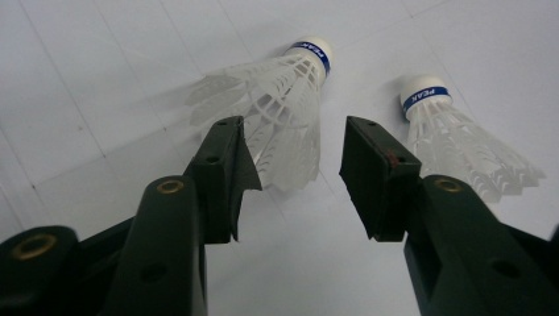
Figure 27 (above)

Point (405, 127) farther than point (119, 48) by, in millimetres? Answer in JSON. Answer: {"estimate_mm": 34}
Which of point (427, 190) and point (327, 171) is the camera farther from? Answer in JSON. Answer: {"estimate": "point (327, 171)"}
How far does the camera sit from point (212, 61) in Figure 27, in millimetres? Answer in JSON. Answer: {"estimate_mm": 156}
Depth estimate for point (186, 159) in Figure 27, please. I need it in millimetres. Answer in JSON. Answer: {"estimate_mm": 142}
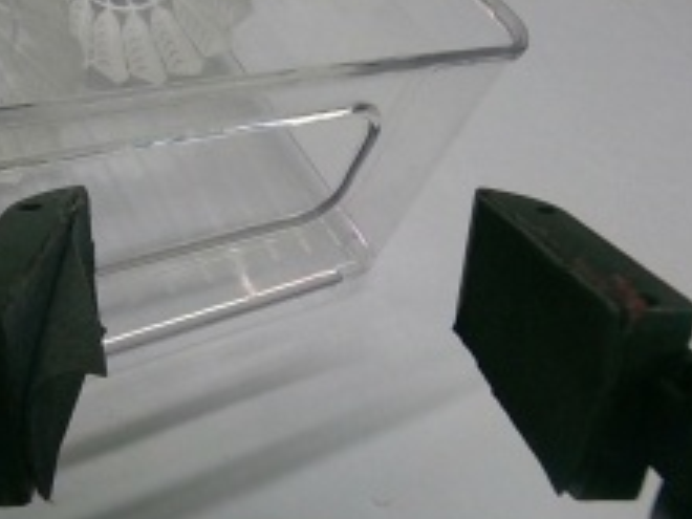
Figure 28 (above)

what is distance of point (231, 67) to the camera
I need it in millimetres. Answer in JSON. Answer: {"estimate_mm": 223}
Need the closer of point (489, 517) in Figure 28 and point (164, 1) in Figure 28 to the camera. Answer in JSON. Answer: {"estimate": "point (489, 517) in Figure 28"}
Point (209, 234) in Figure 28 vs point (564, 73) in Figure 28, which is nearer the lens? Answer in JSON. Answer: {"estimate": "point (209, 234) in Figure 28"}
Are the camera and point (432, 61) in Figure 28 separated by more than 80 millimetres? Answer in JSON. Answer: {"estimate": true}
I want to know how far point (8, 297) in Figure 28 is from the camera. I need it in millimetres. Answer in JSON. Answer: {"estimate_mm": 71}
